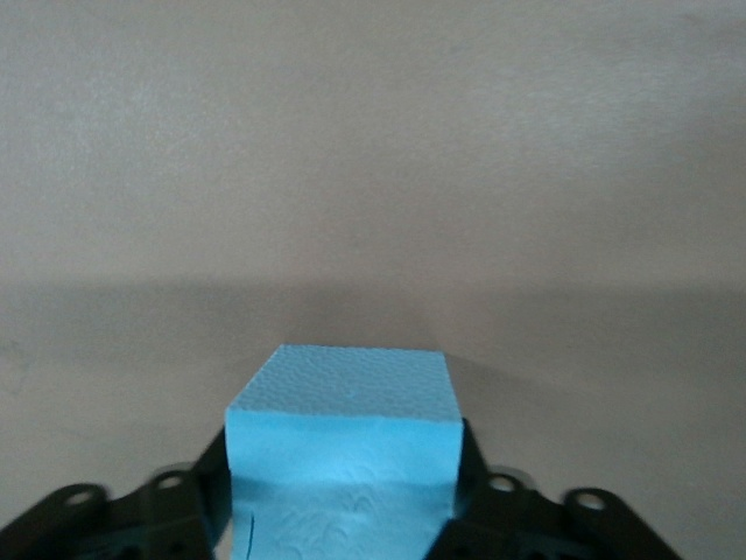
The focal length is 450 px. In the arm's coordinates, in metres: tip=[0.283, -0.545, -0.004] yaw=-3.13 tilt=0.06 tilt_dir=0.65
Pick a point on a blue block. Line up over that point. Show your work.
Blue block: pixel (340, 433)
Where the gripper would land: (348, 455)
Gap right in the image ≈ 0.004 m
Gap up in the image ≈ 0.031 m
Image right, in the arm's axes = (cos(yaw), sin(yaw)) = (cos(-3.13), sin(-3.13)) = (-1.000, -0.012)
Image up, in the arm's axes = (-sin(yaw), cos(yaw)) = (0.012, -1.000)
Move = gap right · image right + gap up · image up = 0.004 · (-1.000, -0.012) + 0.031 · (0.012, -1.000) = (-0.004, -0.031) m
New position = tip + move = (0.283, -0.545) + (-0.004, -0.031) = (0.279, -0.576) m
Length of the move = √((-0.004)² + (-0.031)²) = 0.031 m
Lined up already (within 0.02 m)? 0.031 ≥ 0.02, so no
